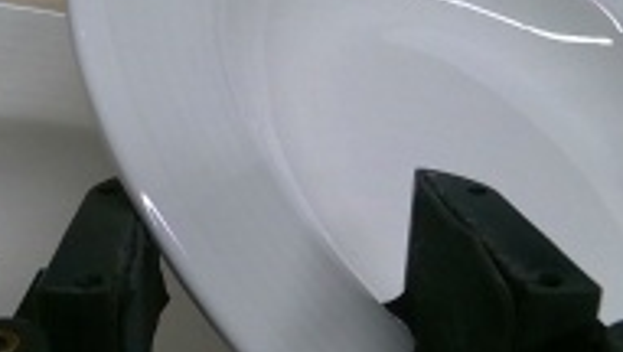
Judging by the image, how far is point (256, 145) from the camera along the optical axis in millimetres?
108

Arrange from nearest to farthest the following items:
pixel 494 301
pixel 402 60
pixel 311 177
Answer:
pixel 494 301
pixel 311 177
pixel 402 60

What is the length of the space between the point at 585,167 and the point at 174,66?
14.0 cm

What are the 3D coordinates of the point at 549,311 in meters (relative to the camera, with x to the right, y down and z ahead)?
(0.024, 0.014, 0.074)

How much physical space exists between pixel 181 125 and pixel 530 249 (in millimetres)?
48

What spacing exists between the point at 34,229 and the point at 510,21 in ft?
0.473

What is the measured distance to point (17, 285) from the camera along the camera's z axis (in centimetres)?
16.1

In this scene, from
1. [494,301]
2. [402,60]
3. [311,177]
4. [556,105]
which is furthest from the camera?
[556,105]

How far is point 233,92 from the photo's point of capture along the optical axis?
0.120 m

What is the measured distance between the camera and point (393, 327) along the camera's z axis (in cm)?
9.9

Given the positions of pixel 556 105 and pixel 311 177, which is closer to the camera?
pixel 311 177

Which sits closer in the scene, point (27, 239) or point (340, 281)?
point (340, 281)

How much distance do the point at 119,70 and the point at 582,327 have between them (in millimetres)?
65

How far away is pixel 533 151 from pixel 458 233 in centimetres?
12.4

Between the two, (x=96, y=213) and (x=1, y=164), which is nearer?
(x=96, y=213)

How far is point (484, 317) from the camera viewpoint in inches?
3.13

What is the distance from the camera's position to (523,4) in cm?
21.2

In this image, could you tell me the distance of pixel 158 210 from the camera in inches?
3.46

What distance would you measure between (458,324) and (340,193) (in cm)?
7.0

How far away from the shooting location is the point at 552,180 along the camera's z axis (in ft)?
0.655

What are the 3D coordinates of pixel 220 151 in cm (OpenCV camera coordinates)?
(-1.3, -0.3, 10.0)

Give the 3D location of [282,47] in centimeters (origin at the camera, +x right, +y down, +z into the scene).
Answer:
(-0.7, -3.0, 16.4)

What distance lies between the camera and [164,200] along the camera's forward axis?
0.293 ft
